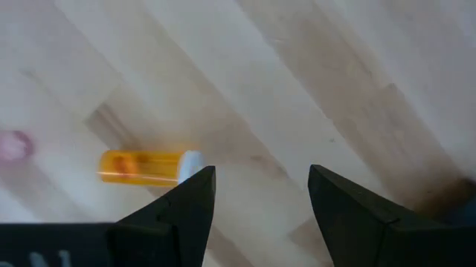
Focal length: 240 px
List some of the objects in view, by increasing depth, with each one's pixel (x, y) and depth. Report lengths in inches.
1. orange pill bottle: [127, 167]; 6.3 in
2. pink round object: [15, 145]; 6.9 in

